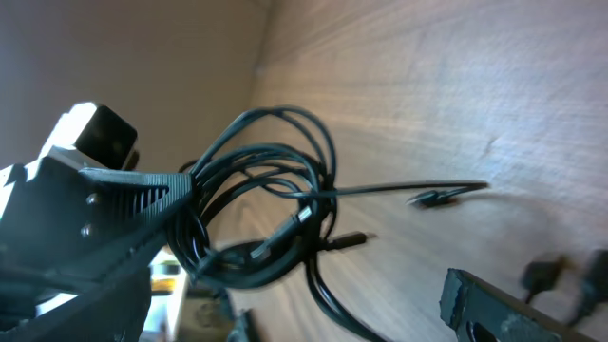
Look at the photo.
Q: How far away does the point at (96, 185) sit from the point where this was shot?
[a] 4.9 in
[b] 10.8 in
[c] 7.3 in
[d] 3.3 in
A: [c]
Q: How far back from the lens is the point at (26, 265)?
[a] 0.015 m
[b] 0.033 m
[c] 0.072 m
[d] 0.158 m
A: [d]
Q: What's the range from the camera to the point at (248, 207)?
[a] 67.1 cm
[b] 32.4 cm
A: [a]
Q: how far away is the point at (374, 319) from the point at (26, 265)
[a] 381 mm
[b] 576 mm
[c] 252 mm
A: [c]
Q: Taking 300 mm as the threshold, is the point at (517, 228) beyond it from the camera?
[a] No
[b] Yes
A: [a]
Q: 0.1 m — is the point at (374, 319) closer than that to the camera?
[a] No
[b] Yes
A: [a]
